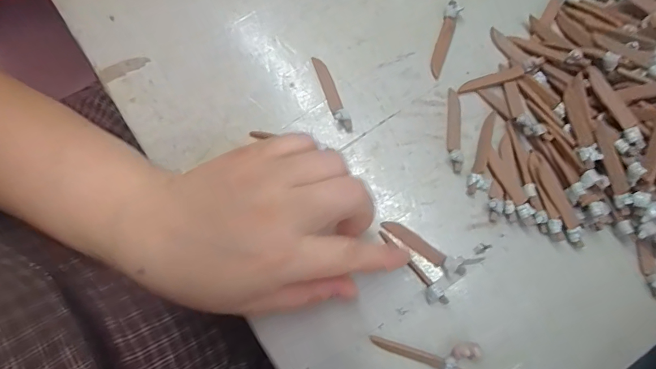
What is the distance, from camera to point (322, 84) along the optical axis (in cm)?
29.1

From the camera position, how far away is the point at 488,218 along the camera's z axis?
0.855 ft

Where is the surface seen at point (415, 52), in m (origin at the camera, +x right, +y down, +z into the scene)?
(0.063, -0.094, 0.289)

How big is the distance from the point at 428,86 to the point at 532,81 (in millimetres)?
70

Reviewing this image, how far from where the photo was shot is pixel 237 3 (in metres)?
0.310

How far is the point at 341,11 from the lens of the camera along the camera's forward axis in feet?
0.990

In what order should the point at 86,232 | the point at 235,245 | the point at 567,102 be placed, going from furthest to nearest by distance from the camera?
the point at 567,102, the point at 86,232, the point at 235,245

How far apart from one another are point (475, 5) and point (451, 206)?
14.9 centimetres

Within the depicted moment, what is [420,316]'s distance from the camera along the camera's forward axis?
25.3cm

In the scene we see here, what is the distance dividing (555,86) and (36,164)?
0.312 metres

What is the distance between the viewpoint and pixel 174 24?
12.31 inches

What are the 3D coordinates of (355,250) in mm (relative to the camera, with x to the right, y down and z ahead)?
(15, 34, 215)

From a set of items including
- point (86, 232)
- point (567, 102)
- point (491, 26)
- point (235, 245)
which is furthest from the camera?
point (491, 26)

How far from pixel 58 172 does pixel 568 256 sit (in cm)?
29.8

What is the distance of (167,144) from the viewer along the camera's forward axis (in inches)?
11.60

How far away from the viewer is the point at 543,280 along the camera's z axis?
0.248 metres

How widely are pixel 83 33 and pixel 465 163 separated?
11.26 inches

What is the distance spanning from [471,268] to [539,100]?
0.122m

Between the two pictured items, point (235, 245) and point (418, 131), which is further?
point (418, 131)

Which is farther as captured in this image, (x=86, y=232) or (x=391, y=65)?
(x=391, y=65)

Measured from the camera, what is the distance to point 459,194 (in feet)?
0.870

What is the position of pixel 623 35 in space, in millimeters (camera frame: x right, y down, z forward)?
(194, -98, 251)

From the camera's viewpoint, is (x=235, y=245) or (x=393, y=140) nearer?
(x=235, y=245)
